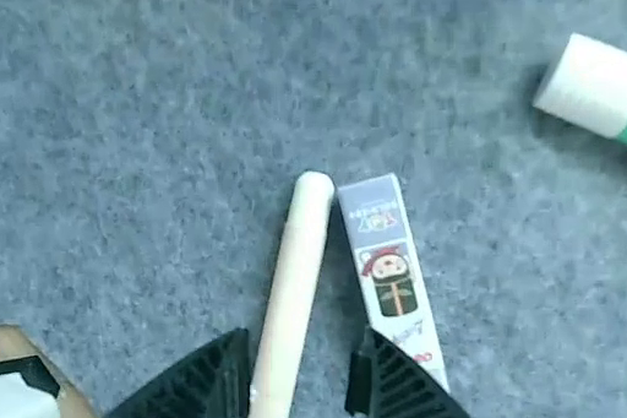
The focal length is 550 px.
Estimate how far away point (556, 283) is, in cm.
15.4
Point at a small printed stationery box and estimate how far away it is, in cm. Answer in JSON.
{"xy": [388, 267], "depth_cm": 14.6}
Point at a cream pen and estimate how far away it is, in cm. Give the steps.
Location: (278, 299)
Edges: (258, 352), (300, 360)
Apparent size = sqrt((300 - 258)^2 + (360 - 352)^2) = 43 px
Real size ≈ 1.2 cm
Depth = focal length * real size / apparent size = 550 * 1.2 / 43 = 15.3 cm
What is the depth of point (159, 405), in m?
0.101
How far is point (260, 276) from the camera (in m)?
0.166
